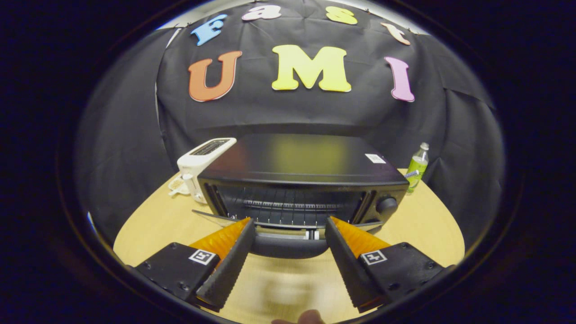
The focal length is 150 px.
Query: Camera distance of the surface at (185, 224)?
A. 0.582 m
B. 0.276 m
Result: B
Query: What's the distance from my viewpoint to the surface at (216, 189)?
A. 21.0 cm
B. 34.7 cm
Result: A
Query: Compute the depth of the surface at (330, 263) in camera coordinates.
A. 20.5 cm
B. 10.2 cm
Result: A
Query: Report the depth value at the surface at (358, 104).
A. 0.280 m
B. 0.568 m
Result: B
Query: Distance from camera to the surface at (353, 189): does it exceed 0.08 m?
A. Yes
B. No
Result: A
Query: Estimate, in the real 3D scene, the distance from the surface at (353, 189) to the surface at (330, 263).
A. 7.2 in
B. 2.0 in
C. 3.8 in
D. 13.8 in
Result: A
